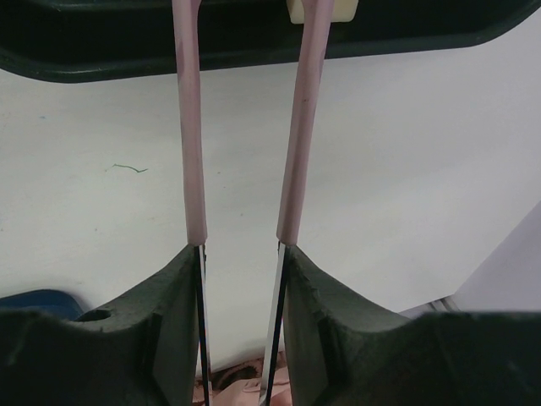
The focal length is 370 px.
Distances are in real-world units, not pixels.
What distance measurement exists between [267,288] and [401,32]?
241 mm

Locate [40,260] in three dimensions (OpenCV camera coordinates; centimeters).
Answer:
(-13.8, 3.5, 20.8)

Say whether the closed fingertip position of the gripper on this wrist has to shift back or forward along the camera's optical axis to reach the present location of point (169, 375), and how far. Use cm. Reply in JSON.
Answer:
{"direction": "back", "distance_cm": 7.5}

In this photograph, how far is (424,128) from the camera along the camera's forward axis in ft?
0.805

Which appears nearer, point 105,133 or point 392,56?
point 105,133

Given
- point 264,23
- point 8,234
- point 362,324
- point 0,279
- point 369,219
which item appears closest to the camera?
point 362,324

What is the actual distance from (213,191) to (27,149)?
0.099 m

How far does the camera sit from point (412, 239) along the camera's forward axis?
369 millimetres

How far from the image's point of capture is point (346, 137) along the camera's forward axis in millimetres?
226

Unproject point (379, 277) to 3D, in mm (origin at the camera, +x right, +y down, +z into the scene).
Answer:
(119, 83, 412)

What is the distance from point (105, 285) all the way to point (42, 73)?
173mm

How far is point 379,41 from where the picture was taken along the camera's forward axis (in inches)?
6.08

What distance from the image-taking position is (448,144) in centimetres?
26.9

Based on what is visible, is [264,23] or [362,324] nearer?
[362,324]

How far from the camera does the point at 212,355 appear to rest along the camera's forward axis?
41.4 centimetres

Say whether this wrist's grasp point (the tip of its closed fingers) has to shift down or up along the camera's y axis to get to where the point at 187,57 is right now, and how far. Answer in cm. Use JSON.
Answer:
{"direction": "up", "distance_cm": 6.1}

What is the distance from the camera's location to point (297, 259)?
11.6cm

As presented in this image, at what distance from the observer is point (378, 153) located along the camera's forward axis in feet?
0.815

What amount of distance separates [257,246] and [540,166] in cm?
27.0

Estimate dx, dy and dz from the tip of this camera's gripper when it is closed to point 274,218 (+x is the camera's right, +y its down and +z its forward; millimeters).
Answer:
(14, -6, 113)

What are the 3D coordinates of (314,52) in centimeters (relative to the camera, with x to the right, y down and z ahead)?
(1.3, -4.7, 11.5)

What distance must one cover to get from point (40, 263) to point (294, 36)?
0.191 metres

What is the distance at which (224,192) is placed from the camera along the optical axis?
0.730 ft

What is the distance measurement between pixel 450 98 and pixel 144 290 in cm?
22.1

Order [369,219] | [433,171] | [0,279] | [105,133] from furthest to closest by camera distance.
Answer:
[369,219]
[433,171]
[0,279]
[105,133]

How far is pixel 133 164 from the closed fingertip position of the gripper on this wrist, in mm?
77

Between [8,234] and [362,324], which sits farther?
[8,234]
